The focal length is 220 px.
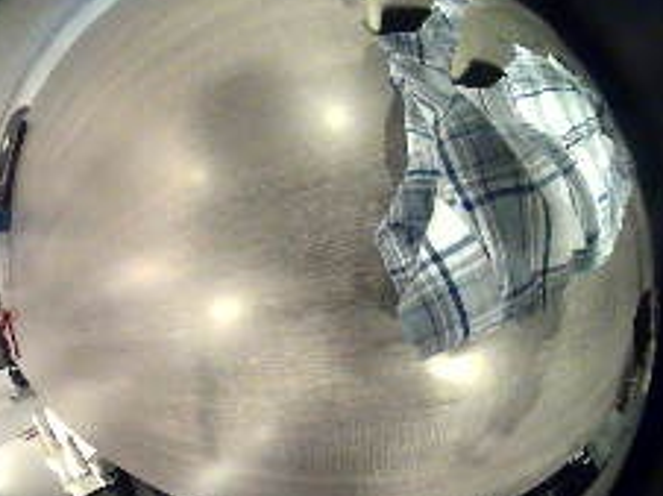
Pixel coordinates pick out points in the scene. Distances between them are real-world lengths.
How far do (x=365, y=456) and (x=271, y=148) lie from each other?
205mm

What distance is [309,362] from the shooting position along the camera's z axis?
115 millimetres

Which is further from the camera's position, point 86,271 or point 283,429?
point 86,271

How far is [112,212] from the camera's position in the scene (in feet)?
0.436

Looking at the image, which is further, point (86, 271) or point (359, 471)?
point (86, 271)

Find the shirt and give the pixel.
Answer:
(488,186)

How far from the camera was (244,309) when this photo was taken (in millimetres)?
119

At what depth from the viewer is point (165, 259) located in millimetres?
125

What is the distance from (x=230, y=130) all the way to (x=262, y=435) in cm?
21.2

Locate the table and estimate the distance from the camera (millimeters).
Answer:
(180, 230), 126 millimeters

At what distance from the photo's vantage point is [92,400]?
0.411 feet

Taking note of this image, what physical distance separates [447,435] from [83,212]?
377mm

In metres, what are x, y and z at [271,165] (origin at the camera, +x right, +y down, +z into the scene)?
(-0.032, -0.049, 0.123)

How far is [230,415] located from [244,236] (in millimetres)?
129

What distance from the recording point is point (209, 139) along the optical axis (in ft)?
0.420

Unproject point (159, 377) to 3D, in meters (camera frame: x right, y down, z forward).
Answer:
(-0.136, 0.102, 0.120)

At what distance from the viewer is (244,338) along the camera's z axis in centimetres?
11.8

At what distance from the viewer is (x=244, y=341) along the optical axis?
0.118 meters
